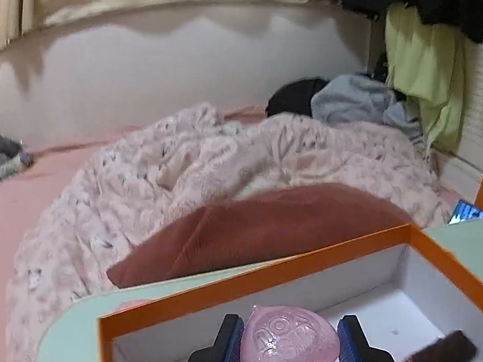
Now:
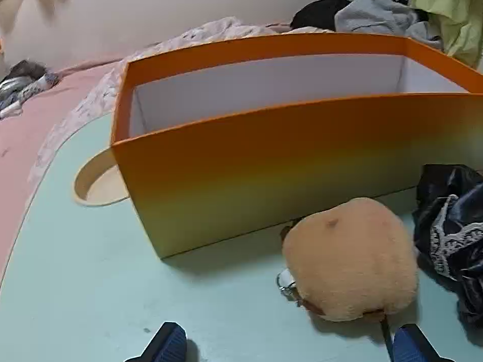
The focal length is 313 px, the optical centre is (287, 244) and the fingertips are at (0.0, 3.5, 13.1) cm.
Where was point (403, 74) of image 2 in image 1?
[402, 260]
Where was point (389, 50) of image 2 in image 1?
[394, 245]
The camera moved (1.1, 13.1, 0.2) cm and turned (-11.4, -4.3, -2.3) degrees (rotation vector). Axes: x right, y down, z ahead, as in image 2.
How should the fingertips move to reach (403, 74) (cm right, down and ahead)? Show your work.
In image 1: (402, 260)
Lens distortion: too large to triangulate
Depth by eye ≈ 25.2 cm
Right of the camera ≈ 11.1 cm
Down from the camera ≈ -16.3 cm
From the fingertips = (right, down, depth) - fingertips = (11.1, -16.3, 25.2) - (0.0, 3.5, 13.1) = (11.1, -19.8, 12.1) cm
If I closed now, would that point be between the fingertips? no
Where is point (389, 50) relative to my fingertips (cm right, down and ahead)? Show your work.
In image 1: (394, 245)
Lens distortion: too large to triangulate
Depth by eye ≈ 23.2 cm
Right of the camera ≈ 9.2 cm
Down from the camera ≈ -17.6 cm
From the fingertips = (right, down, depth) - fingertips = (9.2, -17.6, 23.2) - (0.0, 3.5, 13.1) = (9.2, -21.1, 10.1) cm
If I closed now, would that point be between the fingertips? no
